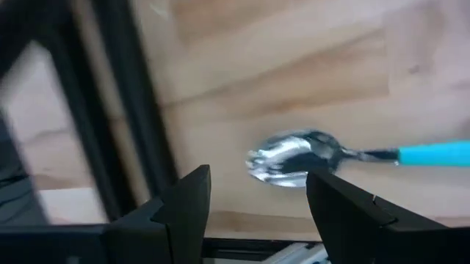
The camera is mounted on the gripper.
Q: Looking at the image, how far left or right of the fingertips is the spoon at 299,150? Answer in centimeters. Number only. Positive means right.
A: +2.9
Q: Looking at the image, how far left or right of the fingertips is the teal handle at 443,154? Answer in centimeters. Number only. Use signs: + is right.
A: +9.9
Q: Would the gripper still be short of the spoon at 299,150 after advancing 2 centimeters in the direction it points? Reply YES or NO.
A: YES
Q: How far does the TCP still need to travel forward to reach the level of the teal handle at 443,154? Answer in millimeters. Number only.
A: 17
